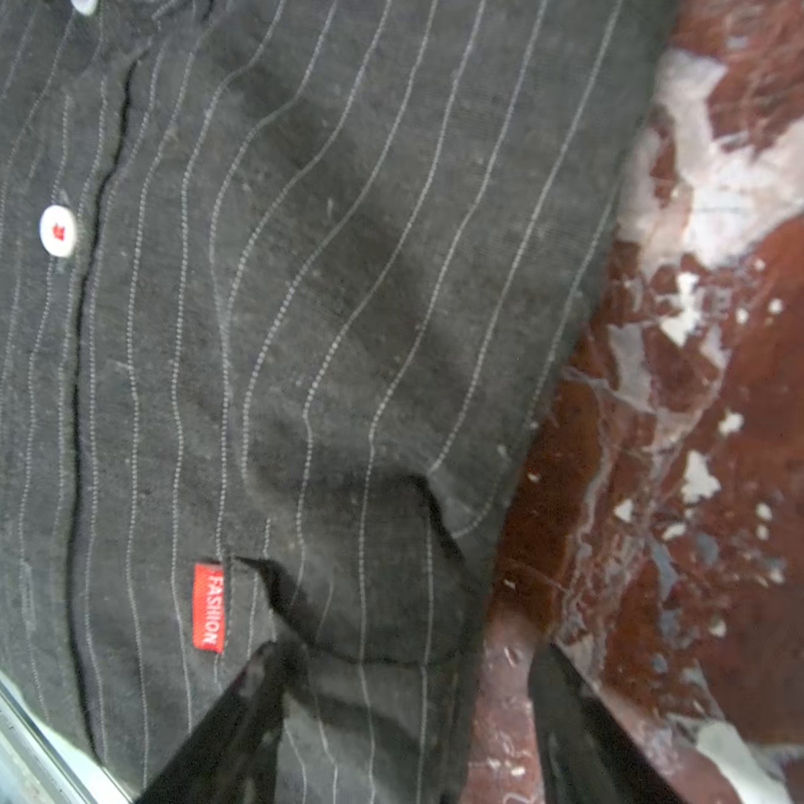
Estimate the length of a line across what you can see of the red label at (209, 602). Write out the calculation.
Physical size ≈ 2.1 cm
Edge pixels: (209, 564), (209, 650)
Size in pixels = 650 - 564 = 86 px
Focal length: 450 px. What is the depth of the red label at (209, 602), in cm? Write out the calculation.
Depth = focal length · physical size / size in pixels = 450 · 2.1 / 86 = 11.0 cm
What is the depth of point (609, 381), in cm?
9.7
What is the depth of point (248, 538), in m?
0.102
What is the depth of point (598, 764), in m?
0.062
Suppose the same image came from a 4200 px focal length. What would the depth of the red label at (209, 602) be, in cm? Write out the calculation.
Depth = focal length · physical size / size in pixels = 4200 · 2.1 / 86 = 102.6 cm
